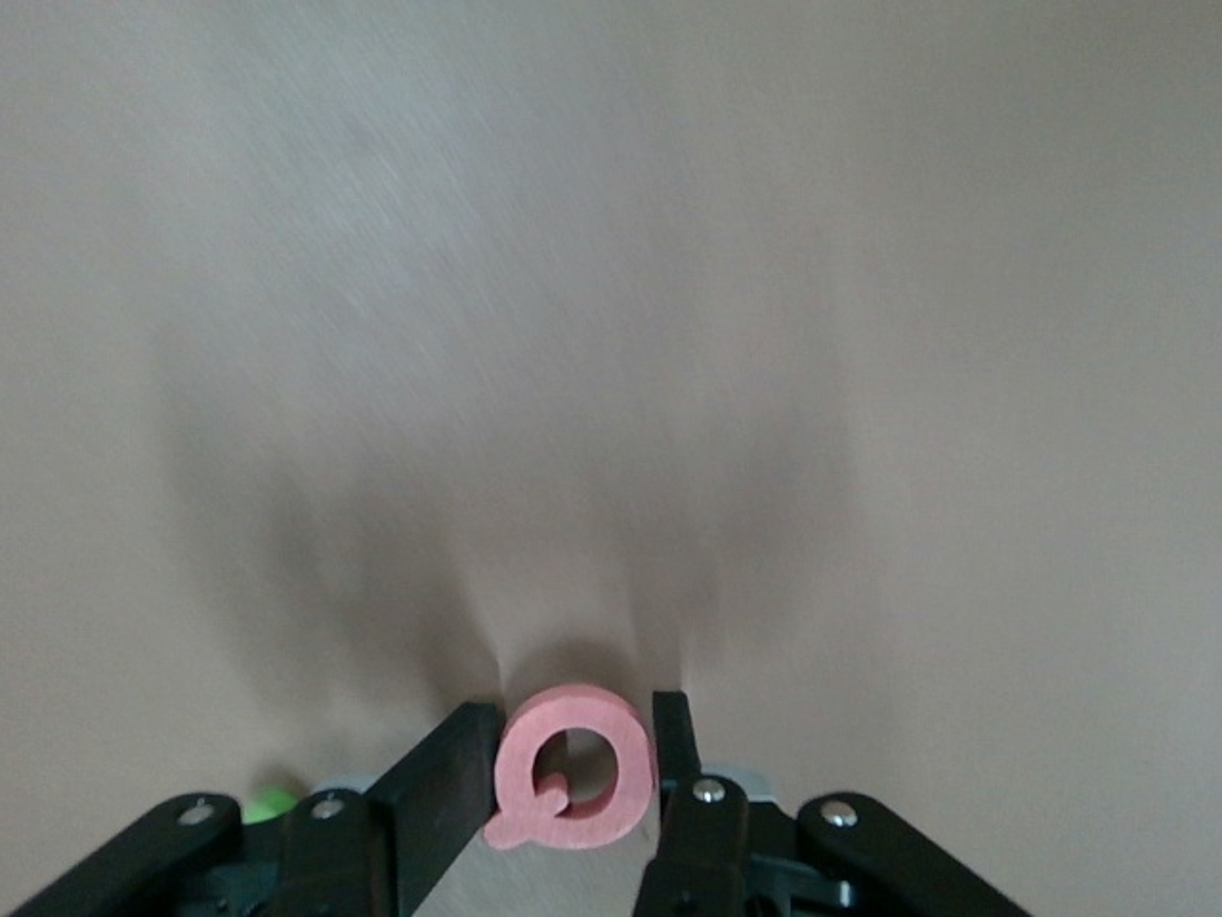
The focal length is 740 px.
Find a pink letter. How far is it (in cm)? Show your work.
Location: (541, 812)
Edge pixels: (569, 686), (569, 849)
Apparent size = 849 - 686 = 163 px
True size: about 3.3 cm
Depth = focal length * true size / apparent size = 740 * 3.3 / 163 = 15.0 cm
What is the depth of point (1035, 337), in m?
0.170
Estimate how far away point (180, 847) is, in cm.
10.2
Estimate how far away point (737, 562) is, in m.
0.164
